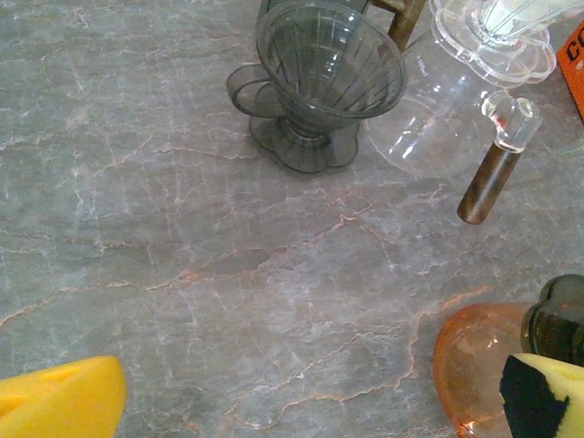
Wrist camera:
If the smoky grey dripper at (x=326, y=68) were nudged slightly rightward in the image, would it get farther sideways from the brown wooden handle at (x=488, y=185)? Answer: no
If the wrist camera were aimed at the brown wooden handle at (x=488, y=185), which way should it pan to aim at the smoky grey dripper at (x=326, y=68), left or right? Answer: left
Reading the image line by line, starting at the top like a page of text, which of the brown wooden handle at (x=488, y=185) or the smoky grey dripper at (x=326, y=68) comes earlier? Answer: the smoky grey dripper
